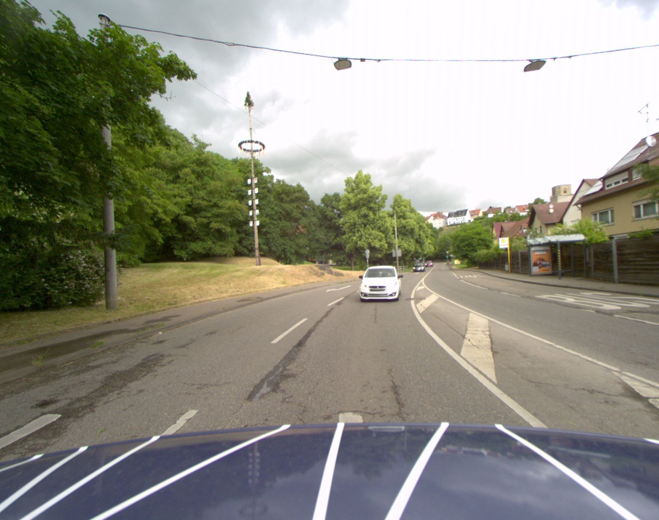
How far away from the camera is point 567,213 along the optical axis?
41540 millimetres

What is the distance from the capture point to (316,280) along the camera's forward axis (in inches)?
1064

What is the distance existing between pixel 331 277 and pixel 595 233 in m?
20.2

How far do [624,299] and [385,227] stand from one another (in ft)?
109

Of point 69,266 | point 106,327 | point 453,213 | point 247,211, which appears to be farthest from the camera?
point 247,211

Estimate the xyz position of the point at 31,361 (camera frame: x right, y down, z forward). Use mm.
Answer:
(-5515, 1892, 5906)

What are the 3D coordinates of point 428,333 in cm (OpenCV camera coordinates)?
(238, 175, 721)

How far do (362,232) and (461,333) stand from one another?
38.1 meters

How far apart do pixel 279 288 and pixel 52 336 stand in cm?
1328

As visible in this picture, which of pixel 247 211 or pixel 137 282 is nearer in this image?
pixel 137 282

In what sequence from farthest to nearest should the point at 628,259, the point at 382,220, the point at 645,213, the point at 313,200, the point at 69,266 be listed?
the point at 313,200, the point at 382,220, the point at 645,213, the point at 628,259, the point at 69,266

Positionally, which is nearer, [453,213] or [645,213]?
[645,213]

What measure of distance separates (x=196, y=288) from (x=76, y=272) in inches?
248

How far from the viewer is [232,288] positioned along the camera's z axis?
1839 cm

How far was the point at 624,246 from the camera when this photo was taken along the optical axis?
13.4m

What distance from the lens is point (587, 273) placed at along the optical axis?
1729 centimetres

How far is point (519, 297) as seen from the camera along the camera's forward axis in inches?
528

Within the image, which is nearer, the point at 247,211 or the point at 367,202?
the point at 247,211

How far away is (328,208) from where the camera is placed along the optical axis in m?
62.6

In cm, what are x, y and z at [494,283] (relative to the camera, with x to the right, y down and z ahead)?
(1129, 161, 2051)

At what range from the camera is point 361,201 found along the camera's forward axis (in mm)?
44582

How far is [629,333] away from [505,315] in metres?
2.88

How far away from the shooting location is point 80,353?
6.39 metres
